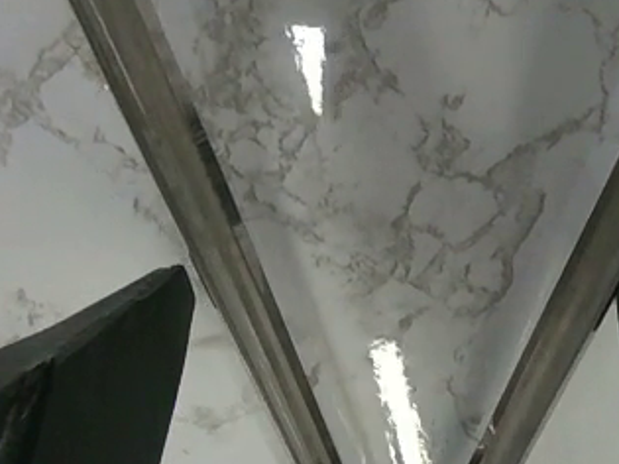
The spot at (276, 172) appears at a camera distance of 152 millimetres.
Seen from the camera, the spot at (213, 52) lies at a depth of 140 millimetres.
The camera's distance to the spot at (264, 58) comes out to 139 millimetres.
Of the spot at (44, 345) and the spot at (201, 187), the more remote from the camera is the spot at (201, 187).
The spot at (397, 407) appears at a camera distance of 182 millimetres.
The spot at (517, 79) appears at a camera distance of 134 millimetres.
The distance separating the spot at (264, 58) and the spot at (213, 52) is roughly 9 millimetres.
